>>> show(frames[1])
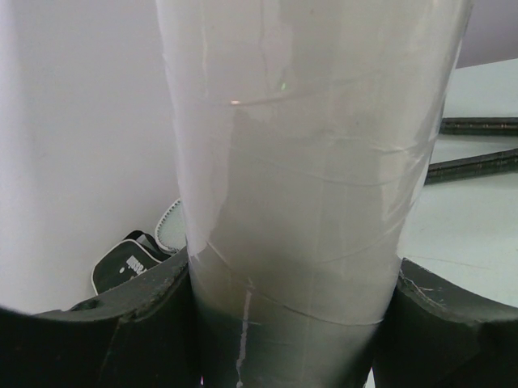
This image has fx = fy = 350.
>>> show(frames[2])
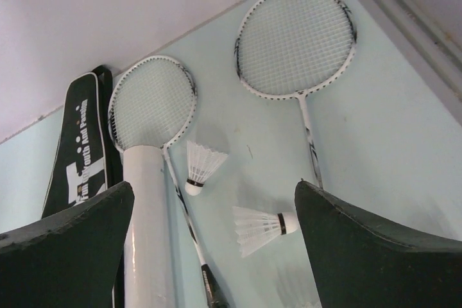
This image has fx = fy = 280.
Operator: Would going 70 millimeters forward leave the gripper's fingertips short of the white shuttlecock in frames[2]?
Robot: Yes.
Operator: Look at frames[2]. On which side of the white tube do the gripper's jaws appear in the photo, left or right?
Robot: Right.
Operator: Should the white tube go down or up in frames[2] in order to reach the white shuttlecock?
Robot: Up.
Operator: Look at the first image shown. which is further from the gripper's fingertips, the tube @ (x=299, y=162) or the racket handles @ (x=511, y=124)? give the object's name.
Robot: The racket handles.
